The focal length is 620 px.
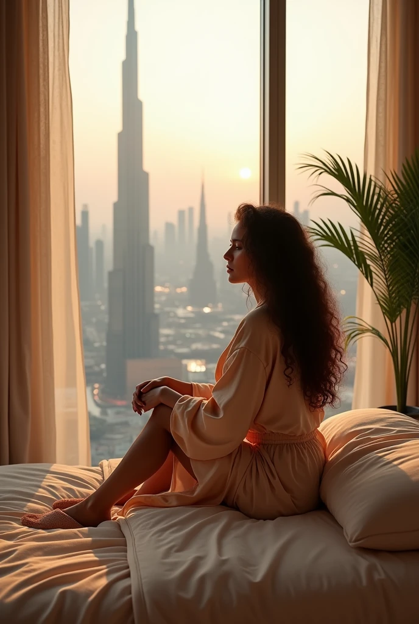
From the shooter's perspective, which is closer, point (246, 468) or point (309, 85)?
point (246, 468)

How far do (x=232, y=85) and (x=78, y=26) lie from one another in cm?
85

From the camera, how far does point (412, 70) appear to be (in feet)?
11.3

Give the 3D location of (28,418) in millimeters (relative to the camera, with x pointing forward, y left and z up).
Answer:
(2959, 865, -510)

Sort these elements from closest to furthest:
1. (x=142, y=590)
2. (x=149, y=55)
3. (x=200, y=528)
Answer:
(x=142, y=590)
(x=200, y=528)
(x=149, y=55)

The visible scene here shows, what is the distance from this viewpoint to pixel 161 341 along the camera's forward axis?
340 cm

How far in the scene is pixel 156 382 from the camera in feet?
6.64

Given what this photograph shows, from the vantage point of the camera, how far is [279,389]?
5.92ft

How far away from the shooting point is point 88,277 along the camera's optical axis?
328cm

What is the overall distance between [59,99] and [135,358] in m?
1.38

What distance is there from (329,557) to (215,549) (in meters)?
0.26

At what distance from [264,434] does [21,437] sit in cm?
153

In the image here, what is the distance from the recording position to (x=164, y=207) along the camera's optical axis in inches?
131

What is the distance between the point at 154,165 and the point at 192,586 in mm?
2438

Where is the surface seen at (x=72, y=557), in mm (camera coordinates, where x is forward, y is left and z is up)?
(1448, 321, -574)

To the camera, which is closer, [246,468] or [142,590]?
[142,590]

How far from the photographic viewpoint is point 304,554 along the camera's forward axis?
4.69ft

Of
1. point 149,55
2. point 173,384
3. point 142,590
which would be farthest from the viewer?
point 149,55

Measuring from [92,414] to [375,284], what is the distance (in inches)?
68.5

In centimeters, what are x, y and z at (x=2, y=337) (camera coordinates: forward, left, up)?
(291, 97, -12)

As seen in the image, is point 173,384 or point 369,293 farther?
point 369,293

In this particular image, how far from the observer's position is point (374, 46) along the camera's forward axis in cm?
344

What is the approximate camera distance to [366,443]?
181 cm
